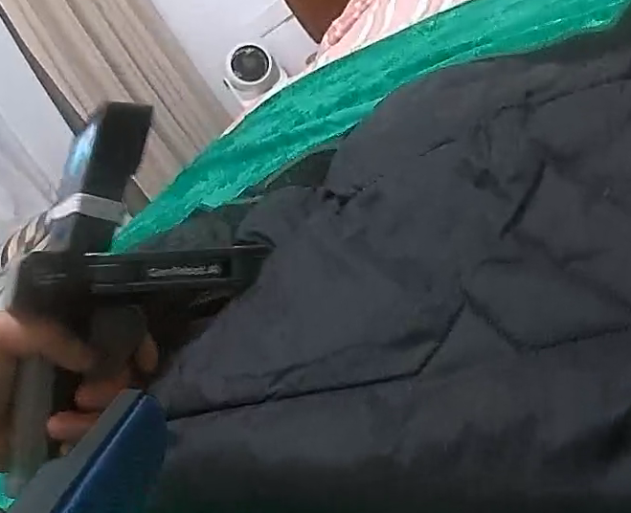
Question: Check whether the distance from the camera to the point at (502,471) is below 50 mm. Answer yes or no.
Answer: No

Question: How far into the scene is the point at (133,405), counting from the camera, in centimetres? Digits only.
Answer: 11

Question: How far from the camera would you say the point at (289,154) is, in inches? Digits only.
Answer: 32

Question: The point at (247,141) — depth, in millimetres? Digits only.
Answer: 1135

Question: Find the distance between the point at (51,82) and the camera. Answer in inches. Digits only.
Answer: 91

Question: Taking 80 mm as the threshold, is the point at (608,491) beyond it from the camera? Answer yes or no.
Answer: Yes

